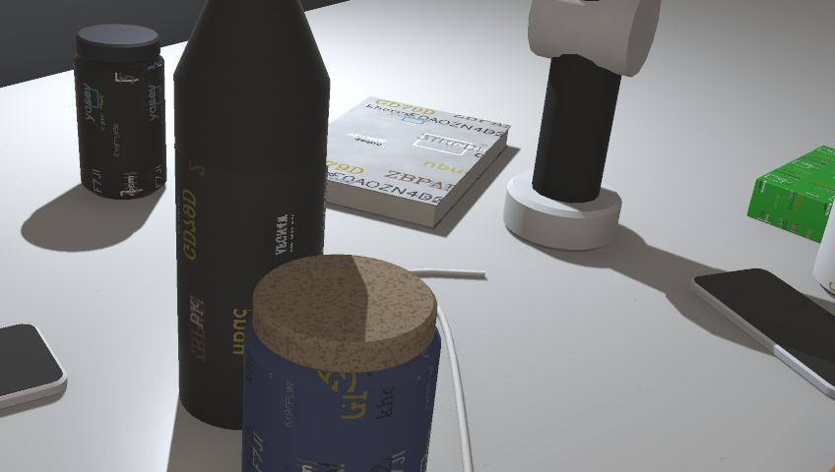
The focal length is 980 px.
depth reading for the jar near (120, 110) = 733 millimeters
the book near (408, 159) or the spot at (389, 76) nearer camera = The book near (408, 159)
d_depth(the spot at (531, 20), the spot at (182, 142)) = 242 millimeters
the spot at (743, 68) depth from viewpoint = 1321 millimeters
